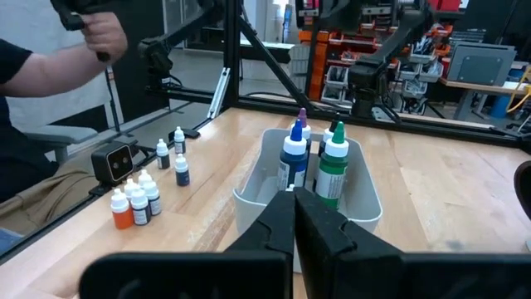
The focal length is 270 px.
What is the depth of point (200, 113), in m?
3.052
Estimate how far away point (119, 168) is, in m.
0.383
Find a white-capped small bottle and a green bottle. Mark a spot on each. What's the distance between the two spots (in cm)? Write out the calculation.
White-capped small bottle: at (163, 153), depth ≈ 42.6 cm
Green bottle: at (334, 157), depth ≈ 32.0 cm
Offset across the image ≈ 24.6 cm
Depth offset = 42.6 − 32.0 = 10.6 cm
Straight-line distance = √(offset across the image² + depth offset²) = √(24.6² + 10.6²) = 26.8 cm
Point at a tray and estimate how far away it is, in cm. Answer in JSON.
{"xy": [360, 207], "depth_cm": 30.0}
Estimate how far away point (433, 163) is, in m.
0.518
